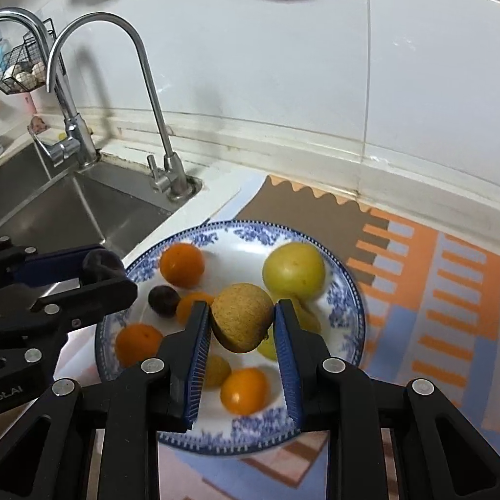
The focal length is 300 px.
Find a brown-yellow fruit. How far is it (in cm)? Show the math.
Location: (241, 316)
Opposite edges: (240, 282), (245, 352)
Size in pixels = √((245 - 240)² + (352 - 282)²) = 70 px
Real size ≈ 2.8 cm
Distance from the camera = focal length · real size / size in pixels = 300 · 2.8 / 70 = 12.0 cm
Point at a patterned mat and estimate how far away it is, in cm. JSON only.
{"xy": [482, 307], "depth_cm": 20.3}
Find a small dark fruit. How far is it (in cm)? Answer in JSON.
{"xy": [163, 295], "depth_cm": 23.6}
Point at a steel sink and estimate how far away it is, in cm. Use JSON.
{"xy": [66, 209], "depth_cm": 45.2}
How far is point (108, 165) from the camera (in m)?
0.513
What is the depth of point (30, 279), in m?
0.137
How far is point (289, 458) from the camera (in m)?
0.152
